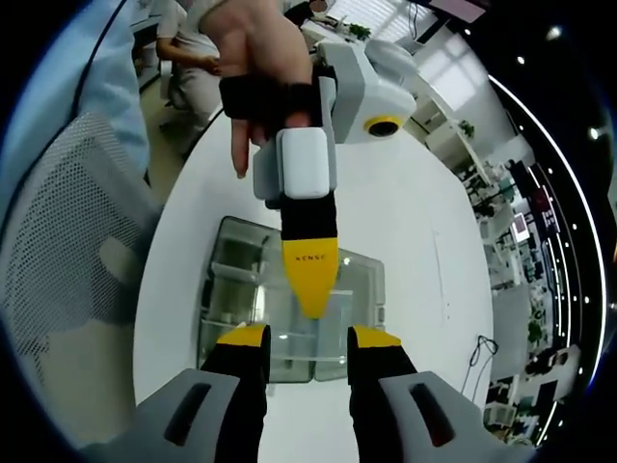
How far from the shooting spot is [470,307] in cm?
48.2

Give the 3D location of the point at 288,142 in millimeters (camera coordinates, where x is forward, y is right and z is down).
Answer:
(81, -9, -41)

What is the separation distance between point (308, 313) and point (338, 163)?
0.334 metres

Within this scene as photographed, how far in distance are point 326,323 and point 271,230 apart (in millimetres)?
125

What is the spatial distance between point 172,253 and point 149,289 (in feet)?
0.167

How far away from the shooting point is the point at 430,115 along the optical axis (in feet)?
10.759

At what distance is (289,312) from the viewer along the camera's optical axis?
23.5 centimetres

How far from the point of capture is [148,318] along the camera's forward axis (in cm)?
15.5

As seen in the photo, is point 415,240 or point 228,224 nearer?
point 228,224

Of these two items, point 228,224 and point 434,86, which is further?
point 434,86

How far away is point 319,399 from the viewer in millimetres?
204

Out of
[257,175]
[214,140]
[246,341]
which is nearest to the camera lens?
[246,341]

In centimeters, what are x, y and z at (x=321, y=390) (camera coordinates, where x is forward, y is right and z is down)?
(21.1, 1.6, 20.1)

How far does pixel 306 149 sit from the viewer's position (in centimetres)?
8.3

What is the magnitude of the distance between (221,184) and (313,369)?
0.254 metres

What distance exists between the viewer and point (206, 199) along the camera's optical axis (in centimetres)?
23.8

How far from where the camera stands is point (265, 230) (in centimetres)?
21.4
